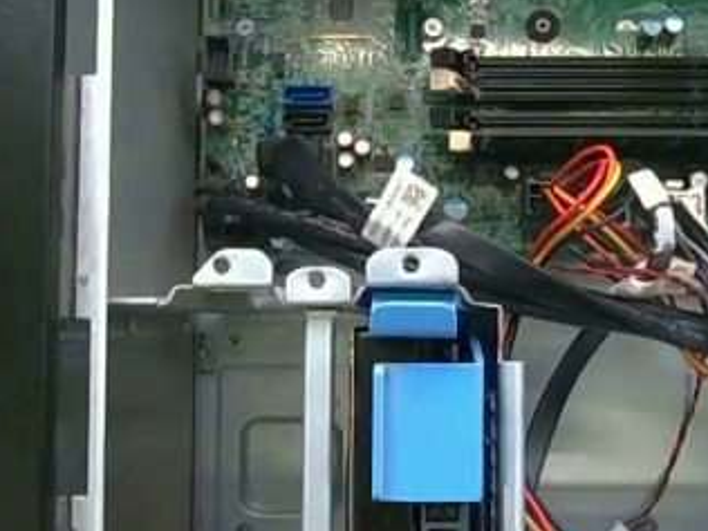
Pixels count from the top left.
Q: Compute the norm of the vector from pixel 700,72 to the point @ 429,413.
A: roughly 19.2 centimetres
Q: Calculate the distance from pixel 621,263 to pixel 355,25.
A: 13.0 centimetres or so.
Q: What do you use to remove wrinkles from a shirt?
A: An iron
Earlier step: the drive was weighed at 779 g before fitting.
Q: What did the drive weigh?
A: 779 g
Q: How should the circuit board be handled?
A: By its edges, avoiding static
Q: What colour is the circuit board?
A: Green
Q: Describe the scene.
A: The inside of an open desktop computer is shown, with a green circuit board at the top and metal framework below. Black cables run across the middle, and thinner coloured wires are bunched on the right. A bright plastic part sits in the metal frame near the lower centre.
